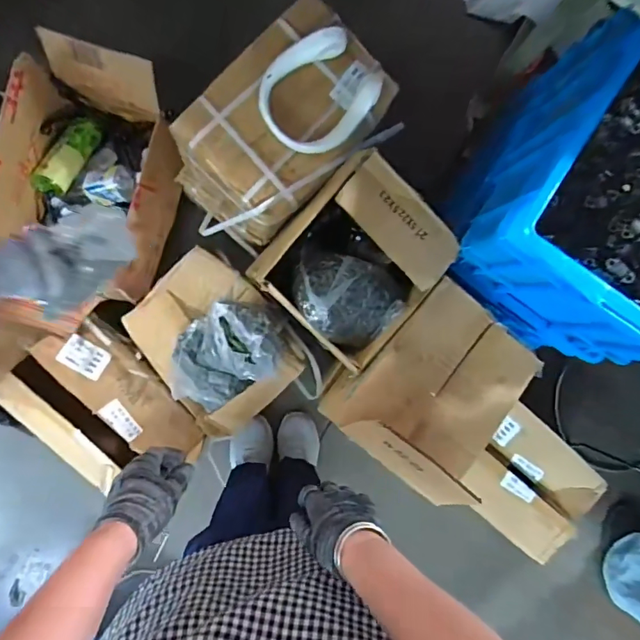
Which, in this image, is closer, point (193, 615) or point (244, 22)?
point (193, 615)

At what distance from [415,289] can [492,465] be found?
46.2 centimetres

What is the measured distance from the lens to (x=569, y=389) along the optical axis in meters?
1.272

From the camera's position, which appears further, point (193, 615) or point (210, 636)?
point (193, 615)

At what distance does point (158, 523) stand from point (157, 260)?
67.9 centimetres

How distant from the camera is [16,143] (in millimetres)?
859

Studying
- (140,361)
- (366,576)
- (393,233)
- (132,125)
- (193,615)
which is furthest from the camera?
(132,125)

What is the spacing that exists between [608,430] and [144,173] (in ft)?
4.166

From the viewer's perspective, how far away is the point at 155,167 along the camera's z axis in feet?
3.033

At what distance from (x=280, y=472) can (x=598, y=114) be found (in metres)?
0.863

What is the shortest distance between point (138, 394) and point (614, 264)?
2.695ft

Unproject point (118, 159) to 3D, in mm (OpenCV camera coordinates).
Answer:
(-443, -354, 1050)

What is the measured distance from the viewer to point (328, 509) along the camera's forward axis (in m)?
0.513

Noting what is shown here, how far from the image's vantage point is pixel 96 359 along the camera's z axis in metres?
0.886

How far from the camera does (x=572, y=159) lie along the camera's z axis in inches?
22.88

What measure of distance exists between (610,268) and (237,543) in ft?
2.071

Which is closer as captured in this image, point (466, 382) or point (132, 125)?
point (466, 382)

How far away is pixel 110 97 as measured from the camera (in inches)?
36.43

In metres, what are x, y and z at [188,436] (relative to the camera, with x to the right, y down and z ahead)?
(-0.263, 0.234, 0.955)

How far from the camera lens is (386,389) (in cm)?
76.6

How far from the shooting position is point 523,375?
84.4 centimetres

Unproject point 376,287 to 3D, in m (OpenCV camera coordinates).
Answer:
(0.101, -0.057, 0.848)

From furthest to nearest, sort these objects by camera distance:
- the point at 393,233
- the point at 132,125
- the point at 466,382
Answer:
the point at 132,125 > the point at 466,382 > the point at 393,233
